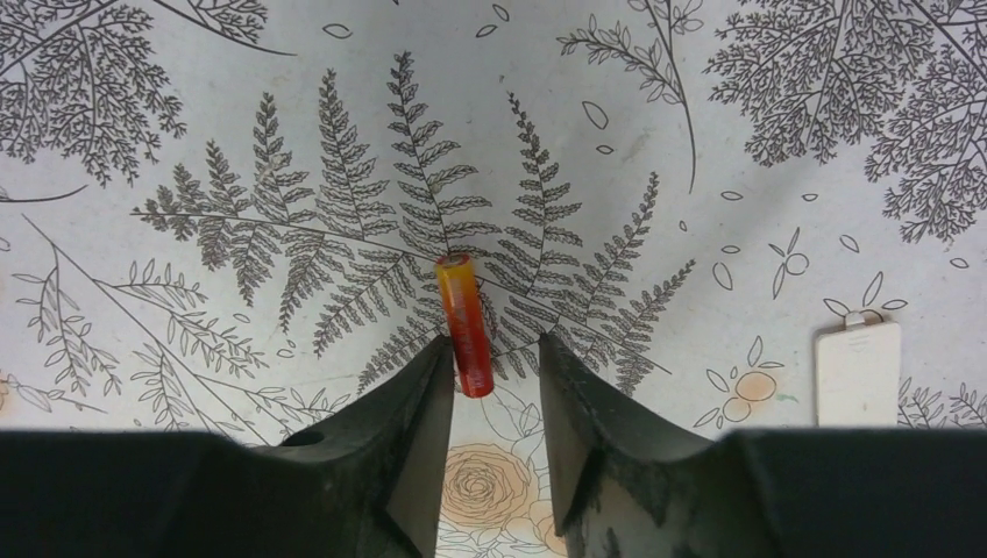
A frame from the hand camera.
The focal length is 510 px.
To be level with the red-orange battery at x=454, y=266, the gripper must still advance 1.1 cm.
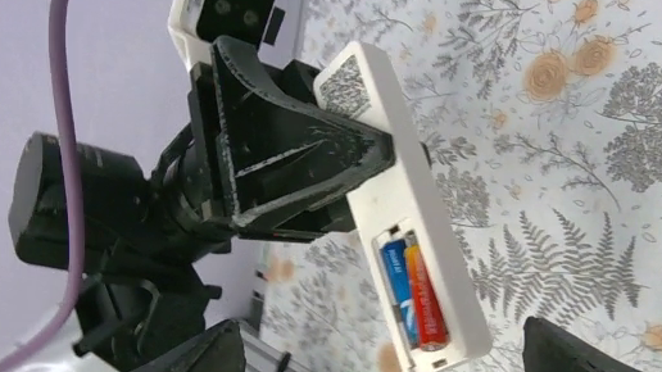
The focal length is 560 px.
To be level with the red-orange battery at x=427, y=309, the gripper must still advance 4.3 cm.
